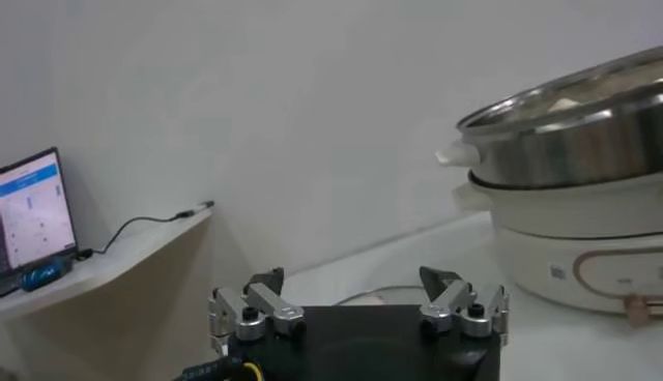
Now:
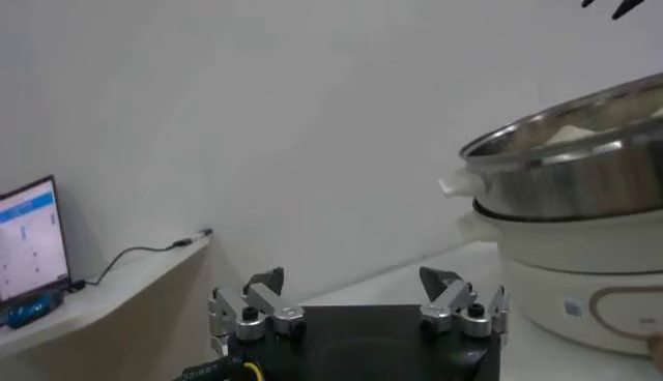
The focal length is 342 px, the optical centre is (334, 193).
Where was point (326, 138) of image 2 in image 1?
[326, 111]
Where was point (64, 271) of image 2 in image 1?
[71, 241]
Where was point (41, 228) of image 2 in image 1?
[47, 199]
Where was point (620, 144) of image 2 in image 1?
[609, 113]
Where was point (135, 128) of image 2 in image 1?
[135, 100]
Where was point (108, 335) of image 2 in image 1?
[115, 303]
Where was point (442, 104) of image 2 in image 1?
[442, 77]
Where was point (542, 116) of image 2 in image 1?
[539, 90]
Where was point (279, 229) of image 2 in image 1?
[279, 201]
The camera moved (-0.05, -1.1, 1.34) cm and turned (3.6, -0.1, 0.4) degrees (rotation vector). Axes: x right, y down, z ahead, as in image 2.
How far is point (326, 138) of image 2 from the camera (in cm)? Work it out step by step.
Match in image 1: (326, 111)
Lens distortion: small
With the camera's turn undone = (326, 111) rotated by (-3.6, 0.1, -0.4) degrees = (326, 133)
Shift in y = 133 - 138 = -5 px, too small to triangulate
Depth ≈ 69.1 cm
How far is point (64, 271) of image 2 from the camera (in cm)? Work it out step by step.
Match in image 1: (71, 241)
Lens distortion: small
With the camera's turn undone = (71, 241) rotated by (-3.6, 0.1, -0.4) degrees = (69, 265)
Shift in y = 265 - 271 = -6 px, too small to triangulate
Depth ≈ 70.2 cm
